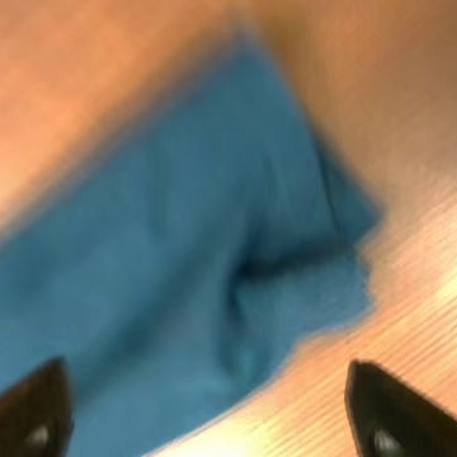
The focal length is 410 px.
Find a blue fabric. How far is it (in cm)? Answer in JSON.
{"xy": [180, 265], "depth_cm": 22.1}
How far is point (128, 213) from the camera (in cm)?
21.7
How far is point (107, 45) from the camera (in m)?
0.204
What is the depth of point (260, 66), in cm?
20.3
